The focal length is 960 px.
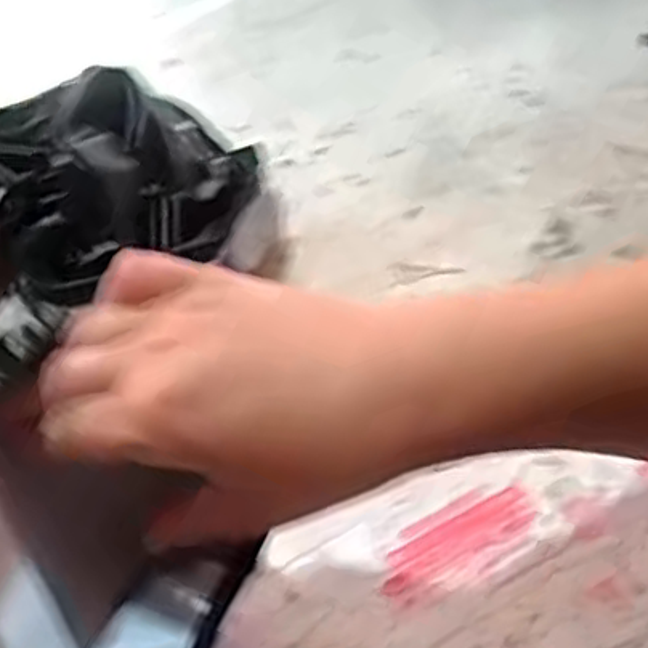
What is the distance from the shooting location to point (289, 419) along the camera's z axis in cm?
30.4

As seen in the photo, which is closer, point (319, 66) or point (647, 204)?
point (647, 204)

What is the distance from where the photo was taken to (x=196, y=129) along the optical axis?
636 mm

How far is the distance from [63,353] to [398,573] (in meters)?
0.193

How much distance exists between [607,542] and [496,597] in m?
0.059

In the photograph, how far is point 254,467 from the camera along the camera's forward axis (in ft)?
1.003

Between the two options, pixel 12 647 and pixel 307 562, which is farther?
pixel 307 562

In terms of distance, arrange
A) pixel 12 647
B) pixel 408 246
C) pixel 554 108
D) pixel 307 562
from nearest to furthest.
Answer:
pixel 12 647 < pixel 307 562 < pixel 408 246 < pixel 554 108

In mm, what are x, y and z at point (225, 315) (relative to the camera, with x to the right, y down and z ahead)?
(-33, -3, 318)

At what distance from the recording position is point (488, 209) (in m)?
0.613

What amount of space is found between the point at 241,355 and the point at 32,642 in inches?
4.96

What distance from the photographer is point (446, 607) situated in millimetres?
427

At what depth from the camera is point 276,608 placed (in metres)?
0.423

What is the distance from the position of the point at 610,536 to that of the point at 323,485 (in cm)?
19.4

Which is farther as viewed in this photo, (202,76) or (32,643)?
(202,76)

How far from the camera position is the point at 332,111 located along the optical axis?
0.674 meters

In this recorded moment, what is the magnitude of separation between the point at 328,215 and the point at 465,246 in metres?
0.087

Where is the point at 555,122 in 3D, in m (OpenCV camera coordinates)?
(0.155, -0.136, 0.669)

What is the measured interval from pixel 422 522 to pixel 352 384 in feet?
0.569

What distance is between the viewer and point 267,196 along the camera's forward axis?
0.566 metres

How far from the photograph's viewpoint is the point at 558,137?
65.9 cm

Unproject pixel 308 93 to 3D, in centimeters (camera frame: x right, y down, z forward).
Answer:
(-1.2, -16.2, 68.1)

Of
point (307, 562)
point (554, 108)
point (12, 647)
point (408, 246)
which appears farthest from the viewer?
point (554, 108)
